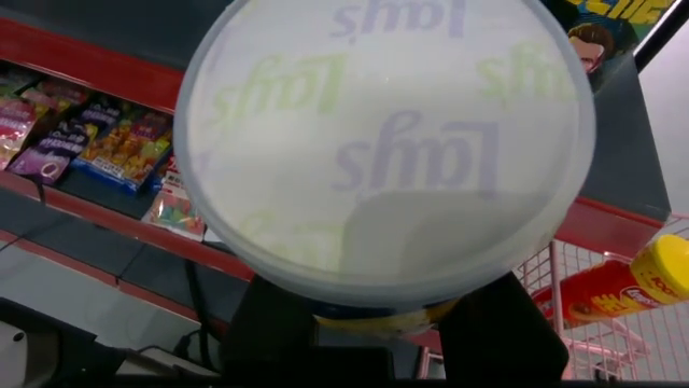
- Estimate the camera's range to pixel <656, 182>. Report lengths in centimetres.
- Around 27.5 centimetres.
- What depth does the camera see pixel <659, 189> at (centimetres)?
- Roughly 27.1 centimetres.
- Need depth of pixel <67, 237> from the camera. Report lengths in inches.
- It's about 42.3 inches away.
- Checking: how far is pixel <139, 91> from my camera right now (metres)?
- Looks like 0.328 metres.
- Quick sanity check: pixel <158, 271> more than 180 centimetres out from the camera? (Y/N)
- N.
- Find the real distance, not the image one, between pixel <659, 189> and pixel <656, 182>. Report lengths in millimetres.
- Straight line: 6 millimetres.
